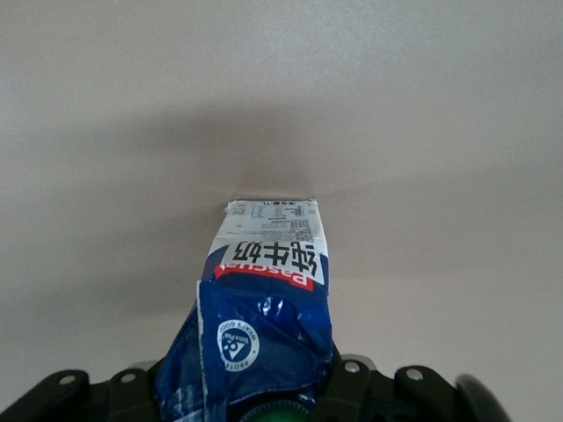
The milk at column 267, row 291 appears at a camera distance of 13.8 cm.
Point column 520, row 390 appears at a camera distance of 37.3 cm.
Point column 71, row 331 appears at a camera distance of 32.5 cm.
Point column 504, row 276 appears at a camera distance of 32.0 cm.
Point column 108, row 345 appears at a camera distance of 33.2 cm.
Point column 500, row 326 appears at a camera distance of 34.0 cm.
